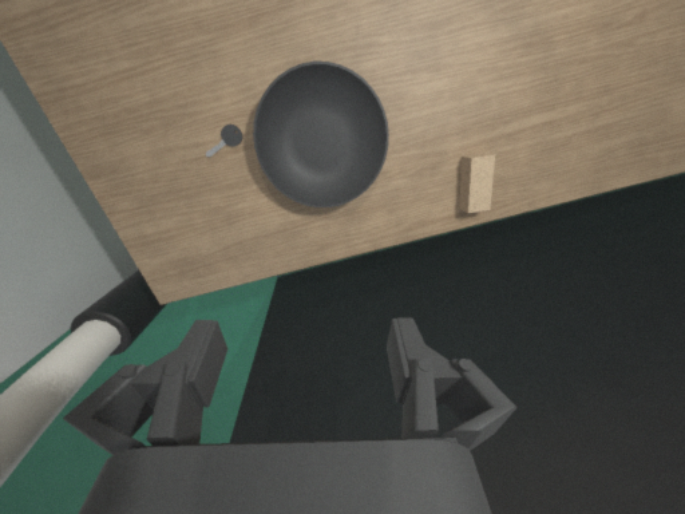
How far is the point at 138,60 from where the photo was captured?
1.113ft

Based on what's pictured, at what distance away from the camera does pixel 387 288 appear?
96.5cm

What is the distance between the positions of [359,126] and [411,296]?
2.043 ft

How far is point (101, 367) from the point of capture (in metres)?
1.38

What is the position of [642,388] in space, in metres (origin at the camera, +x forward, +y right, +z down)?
(0.489, 0.517, 0.227)

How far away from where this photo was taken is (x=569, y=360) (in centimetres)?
56.8

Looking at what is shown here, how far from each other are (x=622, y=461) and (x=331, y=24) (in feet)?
2.33

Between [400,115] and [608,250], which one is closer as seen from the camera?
[400,115]

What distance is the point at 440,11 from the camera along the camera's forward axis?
1.122 ft

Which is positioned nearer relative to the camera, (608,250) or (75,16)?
(75,16)

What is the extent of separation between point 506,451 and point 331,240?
43.8 cm

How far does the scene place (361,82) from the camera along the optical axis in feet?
1.10

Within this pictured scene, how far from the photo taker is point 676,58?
1.252ft

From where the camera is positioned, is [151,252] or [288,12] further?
[151,252]

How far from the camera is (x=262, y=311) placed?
132.5cm

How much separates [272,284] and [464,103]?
1.06 meters

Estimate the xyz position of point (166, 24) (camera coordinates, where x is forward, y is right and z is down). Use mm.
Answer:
(328, -203, -268)
